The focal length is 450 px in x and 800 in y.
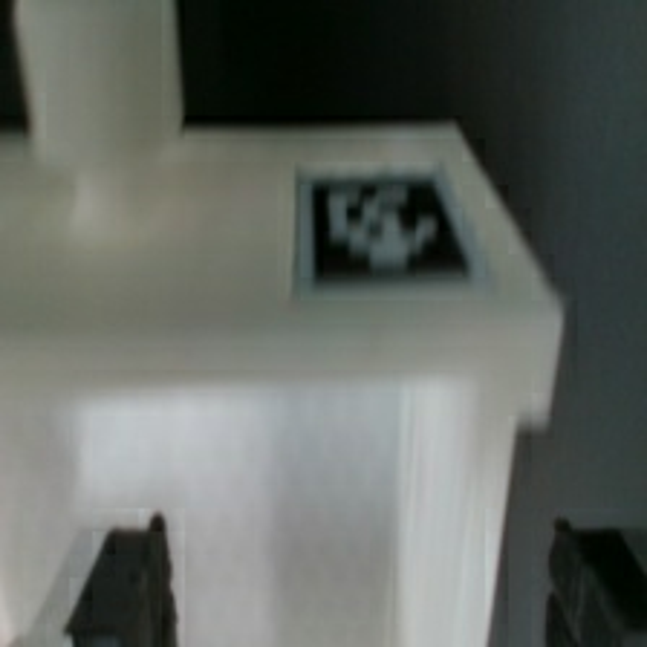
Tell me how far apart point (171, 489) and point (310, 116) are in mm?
58

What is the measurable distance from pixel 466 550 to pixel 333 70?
0.05m

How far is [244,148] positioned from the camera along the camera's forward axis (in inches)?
3.12

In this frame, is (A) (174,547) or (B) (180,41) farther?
(A) (174,547)

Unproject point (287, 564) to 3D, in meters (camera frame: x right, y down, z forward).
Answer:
(-0.010, 0.035, 0.114)

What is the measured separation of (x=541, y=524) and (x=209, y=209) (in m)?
0.10

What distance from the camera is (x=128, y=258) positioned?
0.186 feet

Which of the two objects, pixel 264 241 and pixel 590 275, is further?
pixel 590 275

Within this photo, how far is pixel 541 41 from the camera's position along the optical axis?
0.09 meters

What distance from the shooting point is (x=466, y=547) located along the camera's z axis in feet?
0.21

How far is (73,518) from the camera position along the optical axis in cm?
10.6

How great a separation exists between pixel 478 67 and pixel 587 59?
2.1 cm

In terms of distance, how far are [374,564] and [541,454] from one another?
43 millimetres

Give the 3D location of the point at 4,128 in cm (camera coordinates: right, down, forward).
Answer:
(-5.9, -2.0, 8.4)

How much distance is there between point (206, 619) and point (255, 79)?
0.08m

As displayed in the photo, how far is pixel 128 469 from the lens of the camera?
10.4 centimetres

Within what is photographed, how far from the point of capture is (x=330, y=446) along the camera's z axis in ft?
0.34

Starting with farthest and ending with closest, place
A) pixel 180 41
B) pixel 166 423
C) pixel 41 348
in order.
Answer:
pixel 166 423 > pixel 180 41 > pixel 41 348

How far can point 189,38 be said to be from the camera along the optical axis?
0.266ft

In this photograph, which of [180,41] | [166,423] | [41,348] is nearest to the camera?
[41,348]

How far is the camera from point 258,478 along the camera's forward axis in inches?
4.18

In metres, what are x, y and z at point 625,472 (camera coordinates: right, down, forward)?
(0.074, 0.021, 0.113)
